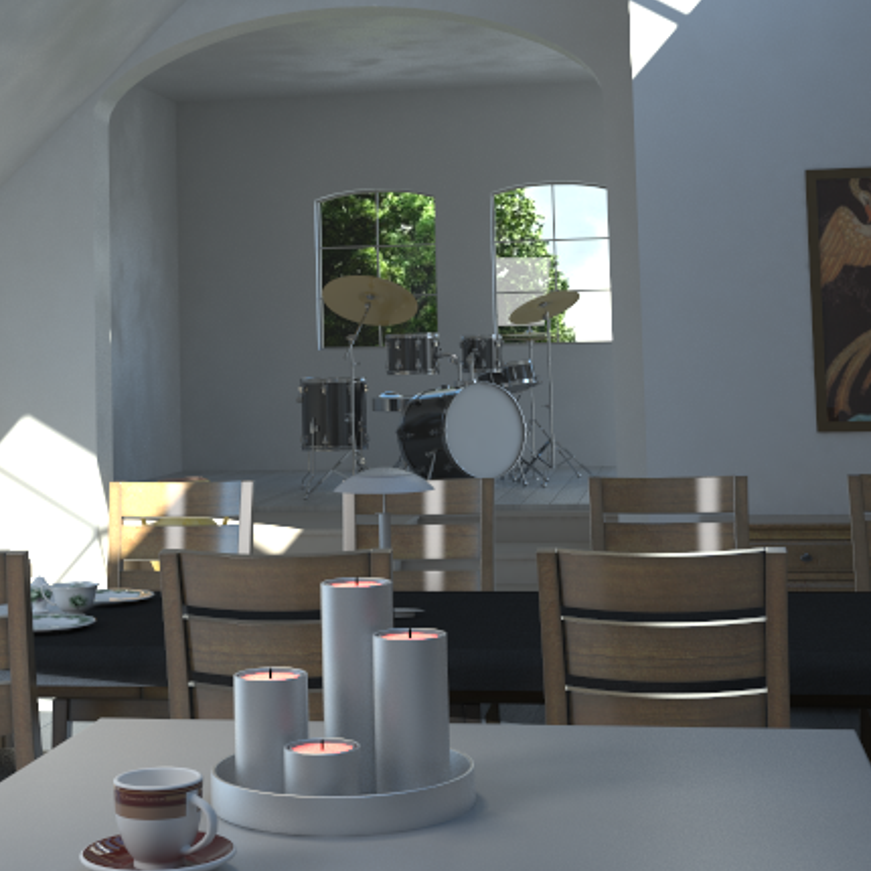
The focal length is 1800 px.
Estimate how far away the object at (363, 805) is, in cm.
203.2
